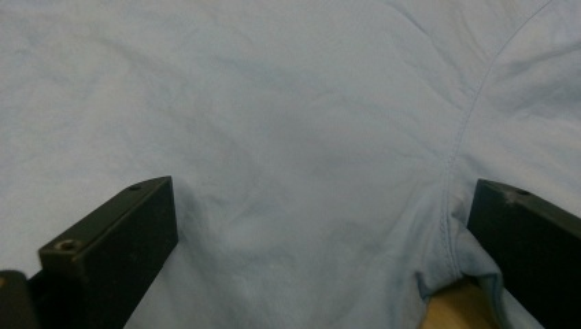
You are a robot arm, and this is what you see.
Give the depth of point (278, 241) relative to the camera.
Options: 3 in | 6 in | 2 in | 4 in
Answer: 4 in
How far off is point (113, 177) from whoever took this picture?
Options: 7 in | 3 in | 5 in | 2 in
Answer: 5 in
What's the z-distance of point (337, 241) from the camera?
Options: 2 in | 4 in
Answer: 4 in
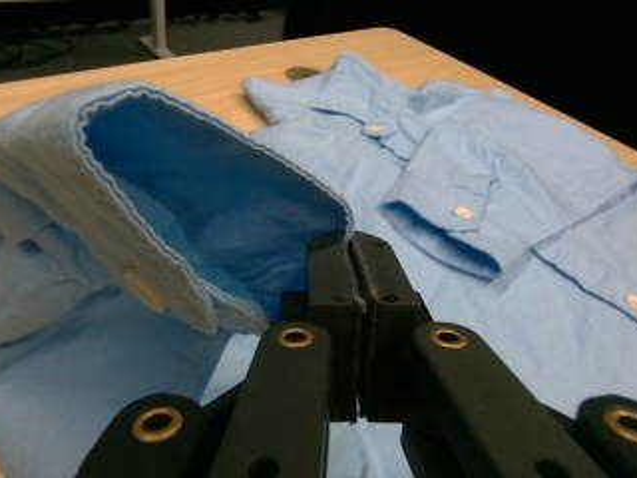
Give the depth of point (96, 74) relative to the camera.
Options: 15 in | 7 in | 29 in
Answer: 15 in
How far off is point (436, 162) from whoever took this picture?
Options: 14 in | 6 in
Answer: 14 in
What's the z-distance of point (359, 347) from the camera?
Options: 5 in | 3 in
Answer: 3 in
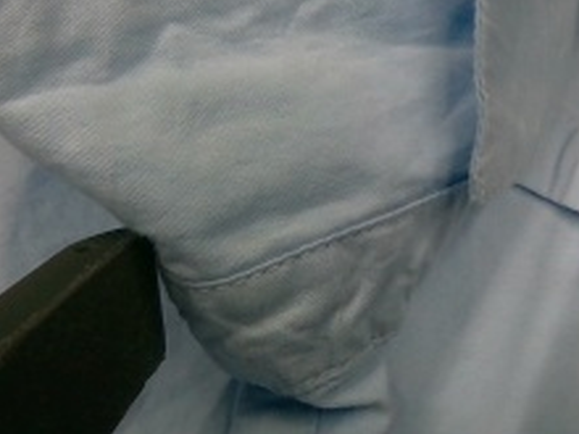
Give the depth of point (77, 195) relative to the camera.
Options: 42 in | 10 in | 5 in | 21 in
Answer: 5 in
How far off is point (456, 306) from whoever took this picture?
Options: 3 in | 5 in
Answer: 5 in
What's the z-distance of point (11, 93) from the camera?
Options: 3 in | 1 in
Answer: 3 in
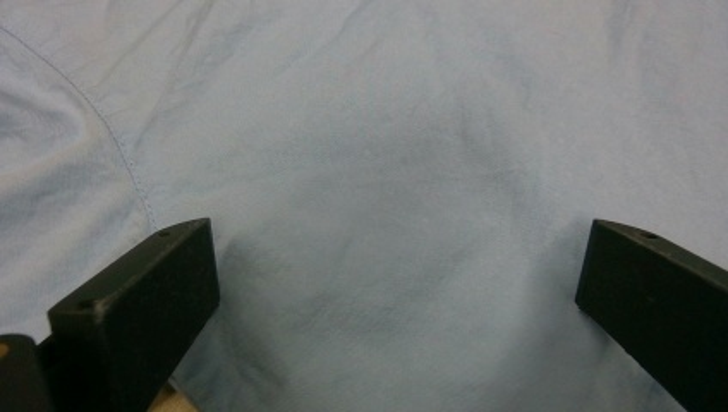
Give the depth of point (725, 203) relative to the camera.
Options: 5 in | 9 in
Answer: 5 in
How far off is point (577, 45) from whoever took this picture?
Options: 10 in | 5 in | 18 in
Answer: 5 in
